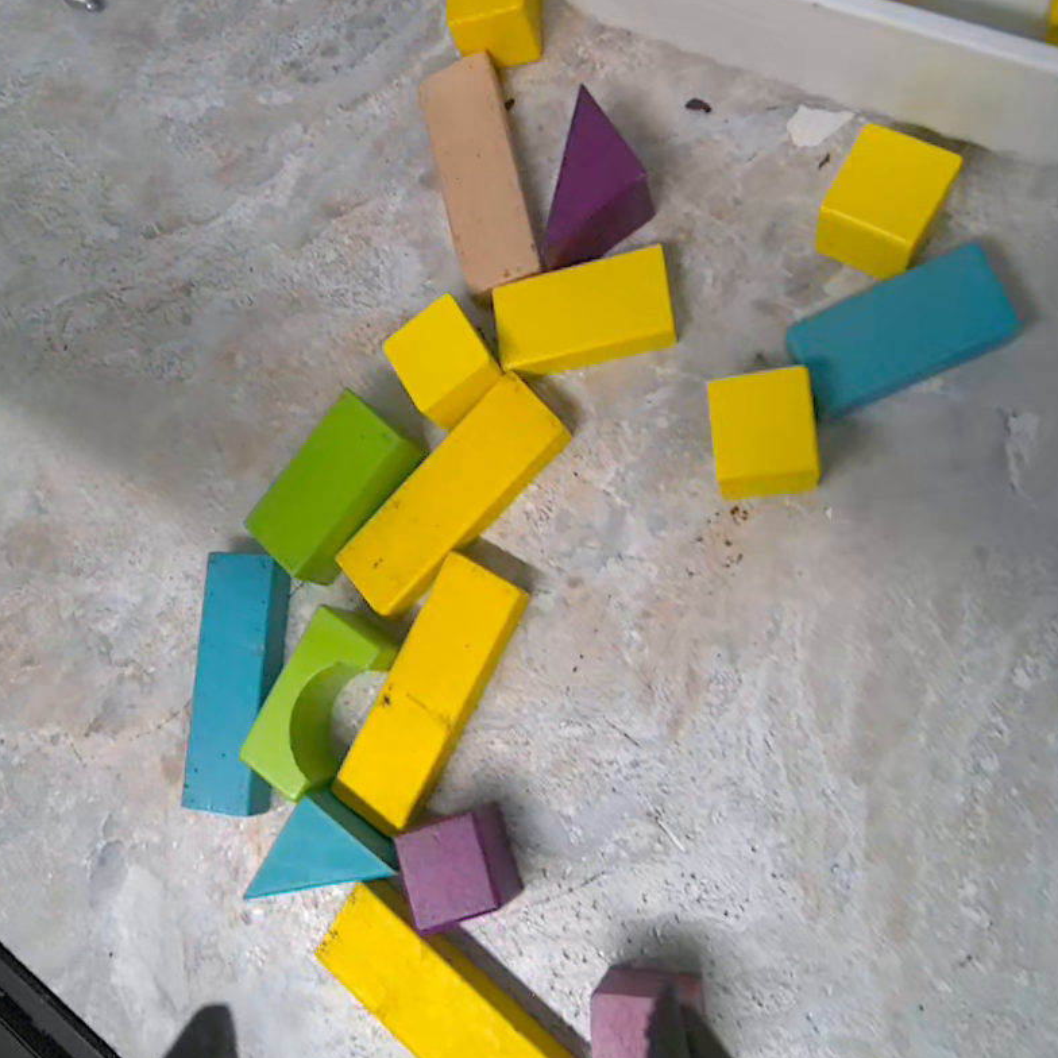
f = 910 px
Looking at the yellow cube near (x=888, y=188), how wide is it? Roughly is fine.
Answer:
3 cm.
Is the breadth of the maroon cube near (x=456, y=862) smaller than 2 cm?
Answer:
No.
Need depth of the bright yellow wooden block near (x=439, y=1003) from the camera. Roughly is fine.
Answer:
29 cm.
